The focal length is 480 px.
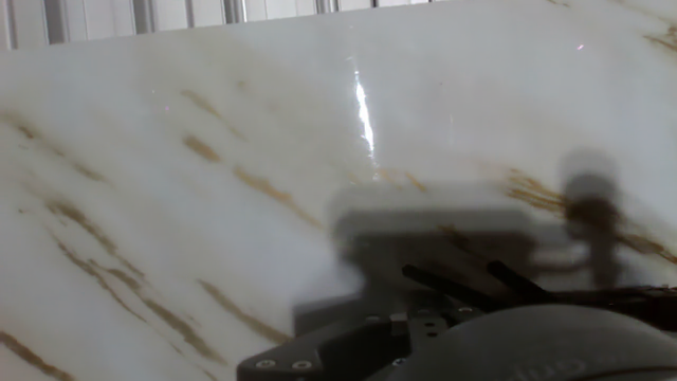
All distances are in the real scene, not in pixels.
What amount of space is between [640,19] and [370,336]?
207 mm

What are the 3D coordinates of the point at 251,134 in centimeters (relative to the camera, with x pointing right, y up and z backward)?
(-4.6, 2.8, -23.6)

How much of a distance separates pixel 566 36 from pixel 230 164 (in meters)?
0.174

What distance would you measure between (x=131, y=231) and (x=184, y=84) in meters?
0.078

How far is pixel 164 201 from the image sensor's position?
23.9 centimetres

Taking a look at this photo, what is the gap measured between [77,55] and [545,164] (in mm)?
235

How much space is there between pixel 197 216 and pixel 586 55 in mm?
205

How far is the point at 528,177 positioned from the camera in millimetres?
233

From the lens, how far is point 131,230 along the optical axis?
24.0cm

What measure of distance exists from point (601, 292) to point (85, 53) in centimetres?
27.8

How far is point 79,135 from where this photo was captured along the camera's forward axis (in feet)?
0.782

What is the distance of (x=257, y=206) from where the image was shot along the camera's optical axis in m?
0.237

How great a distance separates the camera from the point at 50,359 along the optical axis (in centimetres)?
24.5

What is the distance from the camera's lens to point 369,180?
0.772ft

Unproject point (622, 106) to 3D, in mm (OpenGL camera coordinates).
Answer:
(133, 41, -231)

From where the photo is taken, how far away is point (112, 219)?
0.240m

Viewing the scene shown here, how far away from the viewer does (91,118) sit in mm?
238

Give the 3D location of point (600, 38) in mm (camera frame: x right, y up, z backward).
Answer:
(122, 74, -230)
